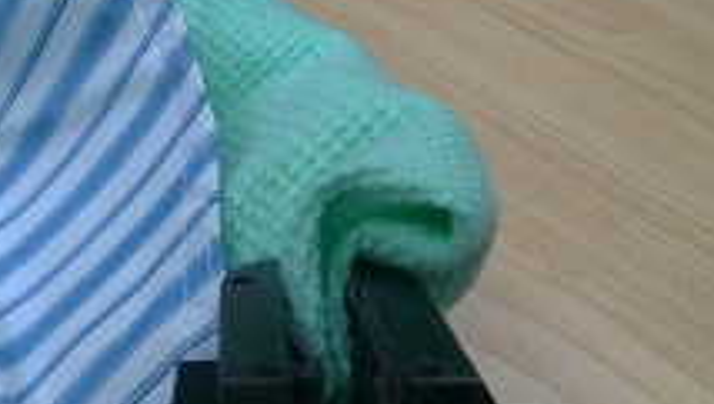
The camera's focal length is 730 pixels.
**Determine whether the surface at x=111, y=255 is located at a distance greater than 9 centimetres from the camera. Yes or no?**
Yes.

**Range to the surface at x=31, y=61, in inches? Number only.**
5.1

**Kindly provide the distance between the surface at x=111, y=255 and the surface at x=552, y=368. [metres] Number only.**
0.104

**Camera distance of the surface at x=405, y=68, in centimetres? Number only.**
22.7

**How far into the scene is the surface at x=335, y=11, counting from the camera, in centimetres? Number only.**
24.0

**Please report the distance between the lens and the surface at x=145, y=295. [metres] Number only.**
0.113

